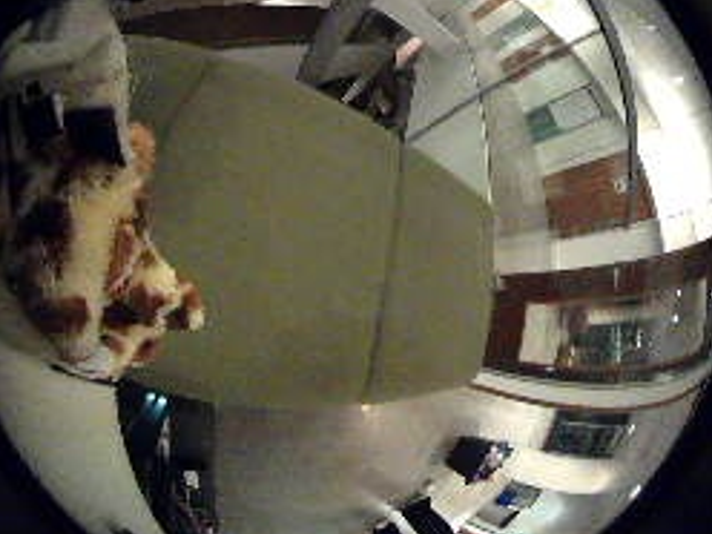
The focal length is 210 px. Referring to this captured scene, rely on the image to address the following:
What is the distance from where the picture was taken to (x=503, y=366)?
141.2cm

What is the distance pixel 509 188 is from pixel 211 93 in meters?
2.431

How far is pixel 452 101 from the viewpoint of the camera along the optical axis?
8.636 ft

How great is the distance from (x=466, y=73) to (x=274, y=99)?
4018 millimetres

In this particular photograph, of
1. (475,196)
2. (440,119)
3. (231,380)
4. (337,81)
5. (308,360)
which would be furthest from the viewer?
(337,81)

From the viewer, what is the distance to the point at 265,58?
2839 millimetres

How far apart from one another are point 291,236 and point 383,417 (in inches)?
46.22

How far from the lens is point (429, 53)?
341.2 cm

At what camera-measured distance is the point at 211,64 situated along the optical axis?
292 mm

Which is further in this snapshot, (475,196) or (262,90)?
(475,196)

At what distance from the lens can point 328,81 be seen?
409.6 centimetres

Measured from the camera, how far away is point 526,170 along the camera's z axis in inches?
67.55

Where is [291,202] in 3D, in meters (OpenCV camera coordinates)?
(-0.130, -0.129, 0.407)

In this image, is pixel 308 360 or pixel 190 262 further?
pixel 308 360

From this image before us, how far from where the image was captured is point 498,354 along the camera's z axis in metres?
1.484

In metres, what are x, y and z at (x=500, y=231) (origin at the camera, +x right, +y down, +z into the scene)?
(1.378, -0.298, 1.797)

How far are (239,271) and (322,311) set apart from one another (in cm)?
18.2

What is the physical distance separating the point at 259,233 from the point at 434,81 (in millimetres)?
4711

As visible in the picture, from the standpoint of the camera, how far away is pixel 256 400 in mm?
364

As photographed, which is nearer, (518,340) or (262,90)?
(262,90)

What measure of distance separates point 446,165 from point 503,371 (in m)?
2.419

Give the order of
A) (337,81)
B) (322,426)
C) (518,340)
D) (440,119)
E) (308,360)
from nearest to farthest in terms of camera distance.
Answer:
(308,360), (440,119), (322,426), (518,340), (337,81)

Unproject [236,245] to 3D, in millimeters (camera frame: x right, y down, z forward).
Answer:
(-215, -34, 353)
